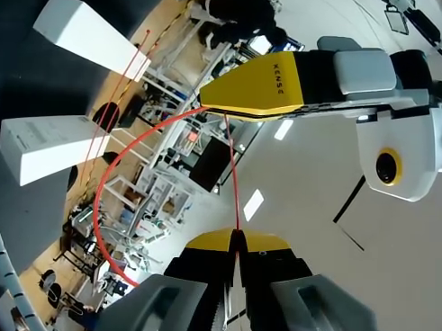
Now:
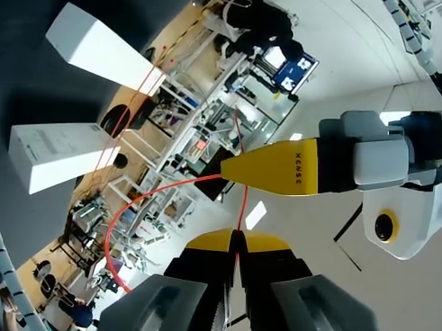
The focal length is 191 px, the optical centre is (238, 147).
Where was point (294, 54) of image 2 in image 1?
[279, 40]
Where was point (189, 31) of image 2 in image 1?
[172, 25]
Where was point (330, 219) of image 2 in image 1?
[328, 201]
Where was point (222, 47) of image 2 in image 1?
[207, 38]
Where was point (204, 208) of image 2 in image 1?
[202, 201]
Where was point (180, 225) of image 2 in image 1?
[179, 220]
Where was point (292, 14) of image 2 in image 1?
[274, 1]
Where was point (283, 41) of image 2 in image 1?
[267, 30]
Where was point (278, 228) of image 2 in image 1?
[277, 214]
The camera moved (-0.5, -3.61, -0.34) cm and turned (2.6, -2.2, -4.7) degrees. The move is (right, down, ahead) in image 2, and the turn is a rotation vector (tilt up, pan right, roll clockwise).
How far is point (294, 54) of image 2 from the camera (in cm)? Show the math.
Match in image 1: (279, 40)
Lens distortion: too large to triangulate
Depth ≈ 146.0 cm
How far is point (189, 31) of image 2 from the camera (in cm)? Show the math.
Match in image 1: (172, 25)
Lens distortion: too large to triangulate
Depth ≈ 186.0 cm
